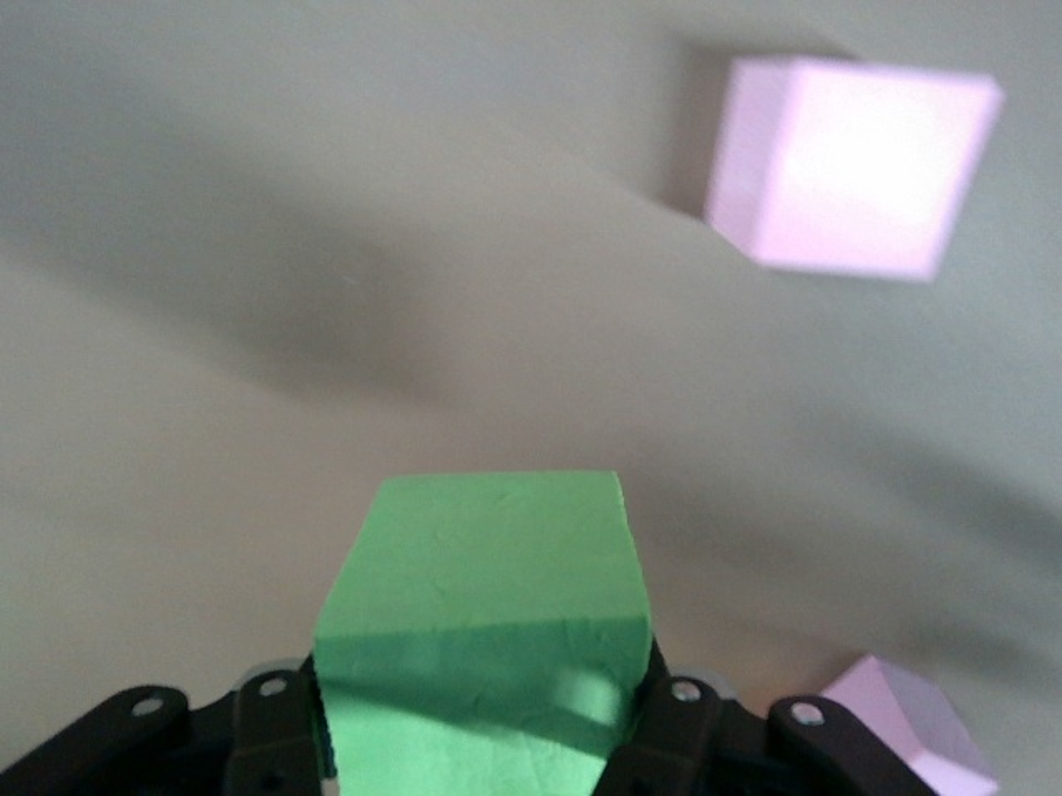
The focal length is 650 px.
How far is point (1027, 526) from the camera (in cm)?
34.3
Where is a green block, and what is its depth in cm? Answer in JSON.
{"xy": [485, 634], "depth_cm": 11.0}
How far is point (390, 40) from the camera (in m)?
0.234
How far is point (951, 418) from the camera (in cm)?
31.1
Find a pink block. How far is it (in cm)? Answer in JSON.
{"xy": [847, 161], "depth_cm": 19.9}
